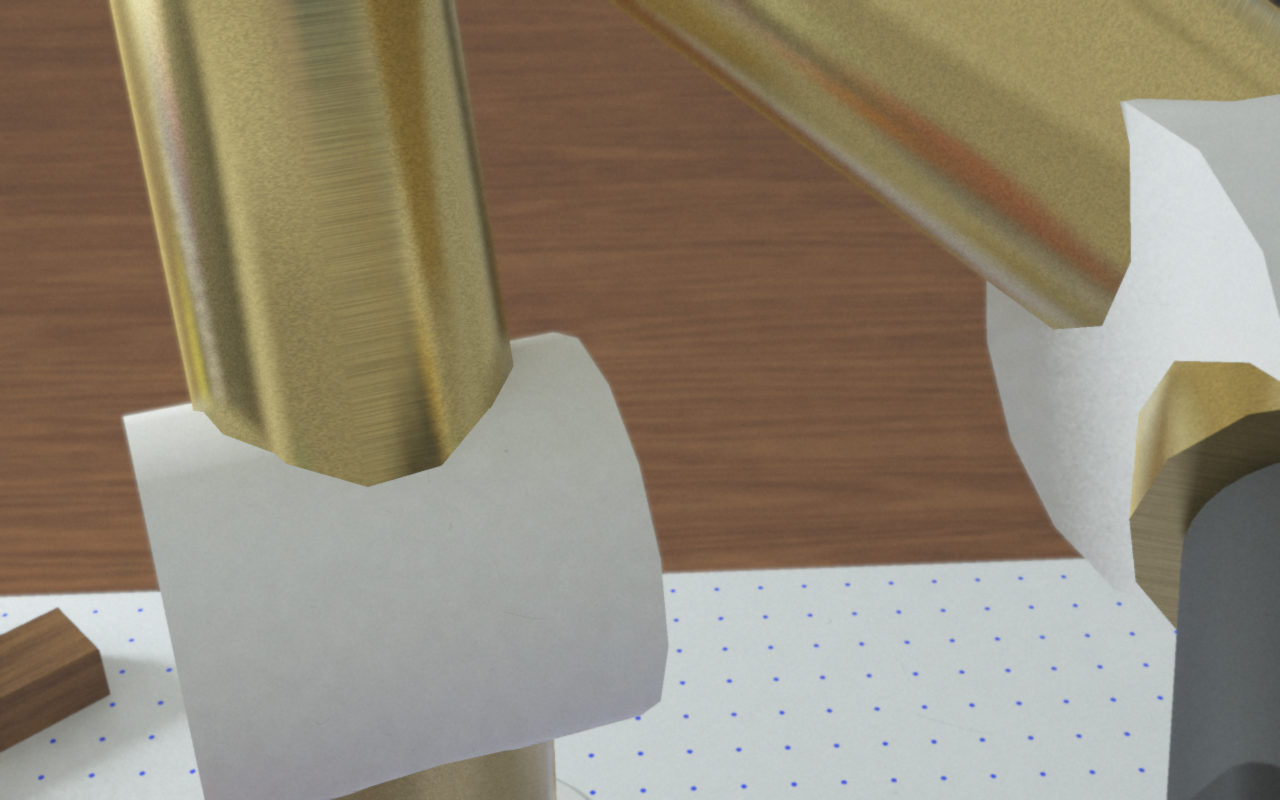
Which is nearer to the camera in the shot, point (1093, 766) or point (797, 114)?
point (797, 114)

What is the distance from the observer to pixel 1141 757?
60.5 cm

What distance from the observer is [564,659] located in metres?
0.398

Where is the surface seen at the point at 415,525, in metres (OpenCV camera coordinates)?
(-0.051, 0.029, 0.384)

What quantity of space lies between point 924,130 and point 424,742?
7.26 inches

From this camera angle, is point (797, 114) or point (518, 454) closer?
point (797, 114)

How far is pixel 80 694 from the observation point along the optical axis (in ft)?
2.042

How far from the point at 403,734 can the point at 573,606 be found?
0.163 feet

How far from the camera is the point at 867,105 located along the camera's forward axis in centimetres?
33.8

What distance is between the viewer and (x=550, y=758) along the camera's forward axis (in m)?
0.466

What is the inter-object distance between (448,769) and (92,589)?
4.929 feet

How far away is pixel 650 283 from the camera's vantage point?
2.359m

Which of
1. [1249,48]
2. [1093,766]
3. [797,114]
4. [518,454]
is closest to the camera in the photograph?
[1249,48]

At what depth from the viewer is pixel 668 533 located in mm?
1894

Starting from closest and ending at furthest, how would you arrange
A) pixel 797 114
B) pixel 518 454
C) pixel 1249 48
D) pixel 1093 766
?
pixel 1249 48 < pixel 797 114 < pixel 518 454 < pixel 1093 766

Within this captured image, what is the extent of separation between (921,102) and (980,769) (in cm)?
33.6

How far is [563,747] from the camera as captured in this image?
61.0cm

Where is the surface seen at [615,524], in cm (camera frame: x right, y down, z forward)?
(-0.6, 2.9, 39.7)

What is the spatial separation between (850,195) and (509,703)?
2242 mm

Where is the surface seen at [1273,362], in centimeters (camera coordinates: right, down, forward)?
(11.1, -0.7, 29.4)

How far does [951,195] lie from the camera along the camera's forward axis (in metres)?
0.341

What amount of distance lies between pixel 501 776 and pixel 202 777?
0.085 meters

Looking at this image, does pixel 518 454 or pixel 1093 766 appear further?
pixel 1093 766
